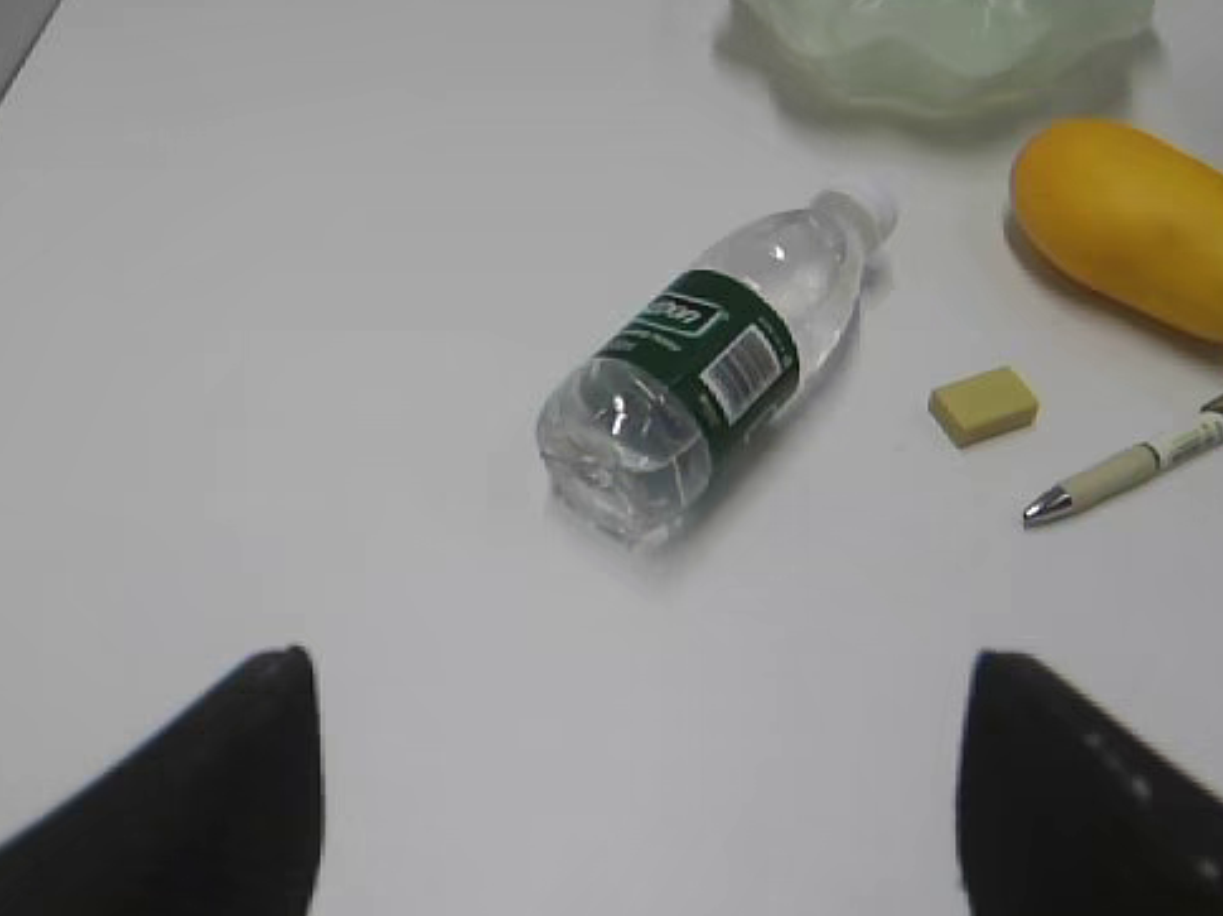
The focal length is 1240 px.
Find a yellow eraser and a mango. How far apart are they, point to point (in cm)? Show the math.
Yellow eraser: pixel (992, 402), depth ~ 44.8 cm
Mango: pixel (1125, 213), depth ~ 46.1 cm
Gap in the image plane ~ 8.8 cm
Depth gap = 46.1 - 44.8 = 1.3 cm
Distance = sqrt(gap in the image plane**2 + depth gap**2) = sqrt(8.8**2 + 1.3**2) = 8.9 cm
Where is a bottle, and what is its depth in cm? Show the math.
Location: (735, 339)
Edge pixels: (667, 288), (783, 404)
Span in pixels = sqrt((783 - 667)**2 + (404 - 288)**2) = 164 px
Physical span ~ 5.6 cm
Depth = focal length * physical span / span in pixels = 1240 * 5.6 / 164 = 42.3 cm
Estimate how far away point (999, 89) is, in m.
0.552
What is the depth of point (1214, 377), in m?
0.468
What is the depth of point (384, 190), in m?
0.550
